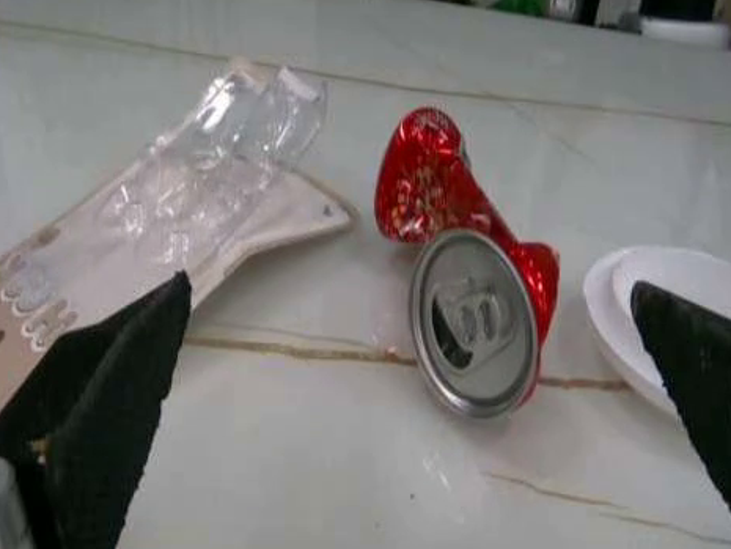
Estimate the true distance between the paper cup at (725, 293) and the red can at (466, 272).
13.5 cm.

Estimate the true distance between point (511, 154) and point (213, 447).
25.3 cm.

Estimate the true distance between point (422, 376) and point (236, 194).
11.2 cm.

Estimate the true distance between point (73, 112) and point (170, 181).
17.6 cm.

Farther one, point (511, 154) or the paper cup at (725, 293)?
Point (511, 154).

